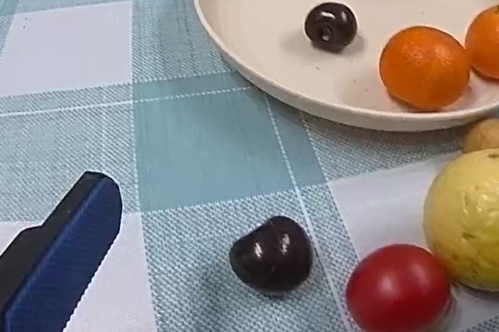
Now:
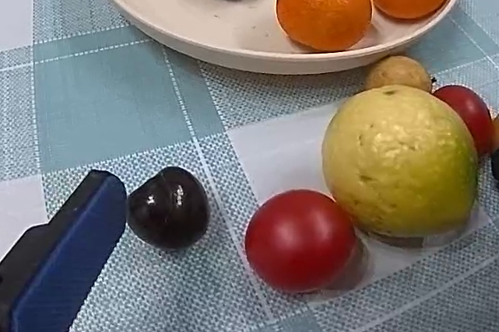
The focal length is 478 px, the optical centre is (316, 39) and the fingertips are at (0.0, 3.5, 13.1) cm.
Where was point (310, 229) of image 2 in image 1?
[409, 282]
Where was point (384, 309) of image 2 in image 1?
out of view
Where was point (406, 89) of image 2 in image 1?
out of view
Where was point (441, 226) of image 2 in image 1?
out of view
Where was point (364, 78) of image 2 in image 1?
[461, 137]
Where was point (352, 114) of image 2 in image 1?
[457, 175]
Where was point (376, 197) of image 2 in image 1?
[476, 253]
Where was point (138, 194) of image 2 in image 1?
[245, 241]
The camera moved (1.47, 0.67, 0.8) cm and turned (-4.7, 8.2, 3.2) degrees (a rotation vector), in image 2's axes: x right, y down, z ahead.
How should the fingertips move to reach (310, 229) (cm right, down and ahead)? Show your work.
In image 1: (409, 282)
Lens distortion: too large to triangulate
Depth: about 12.3 cm
Right of the camera: about -0.2 cm
Down from the camera: about 5.2 cm
From the fingertips = (right, down, depth) - fingertips = (-0.2, 5.2, 12.3) - (0.0, 3.5, 13.1) = (-0.2, 1.7, -0.8) cm
If I closed now, would that point be between the fingertips? maybe
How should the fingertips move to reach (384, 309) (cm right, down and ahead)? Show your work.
In image 1: out of view, so can't triangulate
Depth: about 13.1 cm
Right of the camera: about 2.1 cm
Down from the camera: about 8.5 cm
From the fingertips = (right, down, depth) - fingertips = (2.1, 8.5, 13.1) - (0.0, 3.5, 13.1) = (2.1, 5.0, 0.0) cm
If I closed now, would that point be between the fingertips? no
